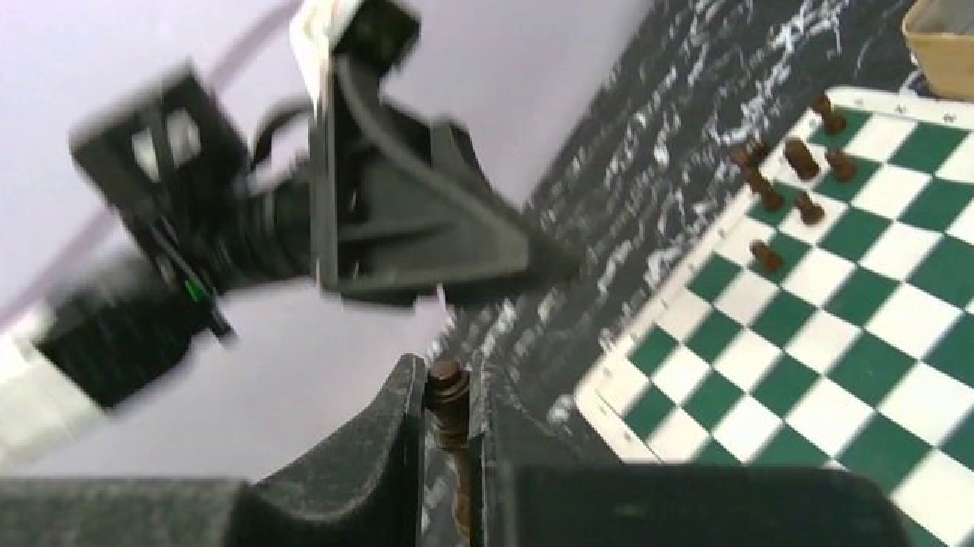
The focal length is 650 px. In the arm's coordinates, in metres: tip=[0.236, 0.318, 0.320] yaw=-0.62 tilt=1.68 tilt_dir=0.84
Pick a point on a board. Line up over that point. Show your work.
Board: pixel (908, 362)
Spot straight below the gripper: below the image
Error right in the image ≈ 0.060 m
Error up in the image ≈ 0.148 m
Image right, in the arm's axes = (cos(yaw), sin(yaw)) = (cos(-0.62), sin(-0.62)) = (0.814, -0.581)
Image up, in the arm's axes = (-sin(yaw), cos(yaw)) = (0.581, 0.814)
Move = error right · image right + error up · image up = 0.060 · (0.814, -0.581) + 0.148 · (0.581, 0.814) = (0.135, 0.086) m
Goal = tip + move = (0.236, 0.318) + (0.135, 0.086) = (0.371, 0.404) m
Length of the move = √(0.135² + 0.086²) = 0.160 m
Lined up already (within 0.02 m)? 0.160 ≥ 0.02, so no
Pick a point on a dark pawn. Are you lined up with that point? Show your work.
Dark pawn: pixel (810, 211)
Spot straight below the gripper: below the image
Error right in the image ≈ 0.063 m
Error up in the image ≈ 0.283 m
Image right, in the arm's axes = (cos(yaw), sin(yaw)) = (cos(-0.62), sin(-0.62)) = (0.814, -0.581)
Image up, in the arm's axes = (-sin(yaw), cos(yaw)) = (0.581, 0.814)
Move = error right · image right + error up · image up = 0.063 · (0.814, -0.581) + 0.283 · (0.581, 0.814) = (0.216, 0.194) m
Goal = tip + move = (0.236, 0.318) + (0.216, 0.194) = (0.452, 0.512) m
Length of the move = √(0.216² + 0.194²) = 0.290 m
Lined up (within 0.02 m)? 0.290 ≥ 0.02, so no
